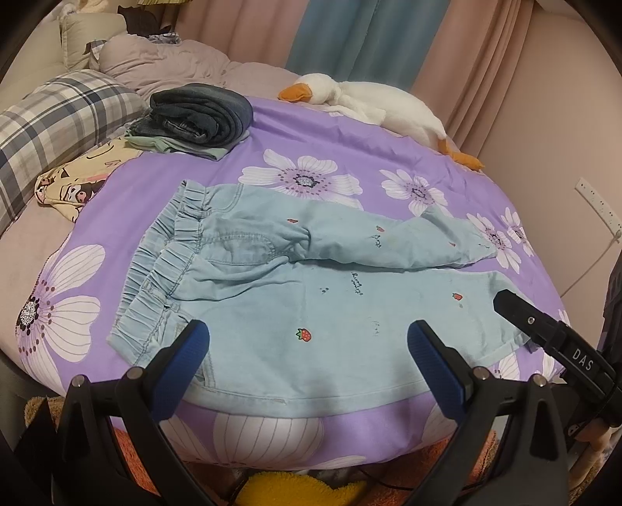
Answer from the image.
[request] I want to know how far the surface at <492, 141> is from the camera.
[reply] Its depth is about 1242 mm.
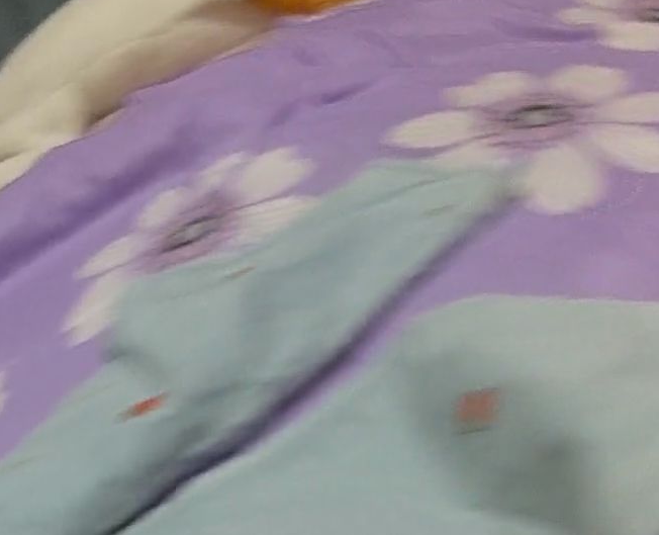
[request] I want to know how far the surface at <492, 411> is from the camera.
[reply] Its depth is about 208 mm.
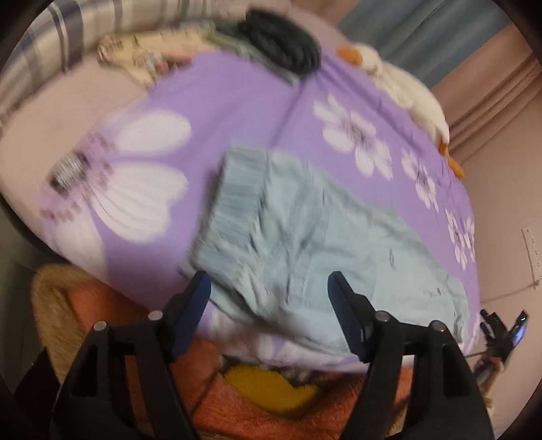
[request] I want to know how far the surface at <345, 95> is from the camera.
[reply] Its depth is about 485 mm.
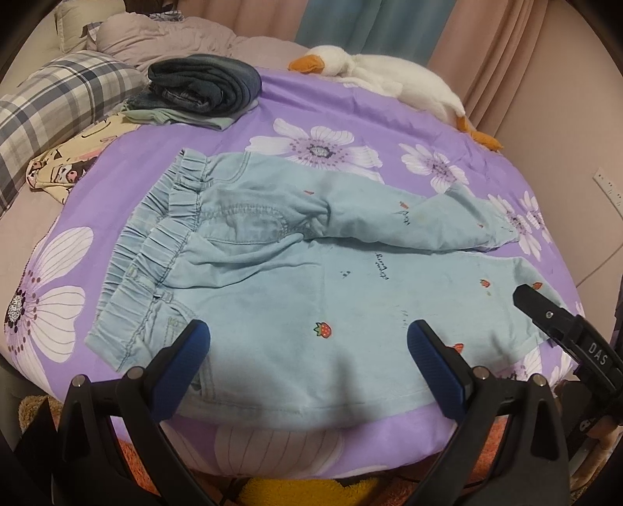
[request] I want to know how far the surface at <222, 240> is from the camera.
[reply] Its depth is about 187 mm.
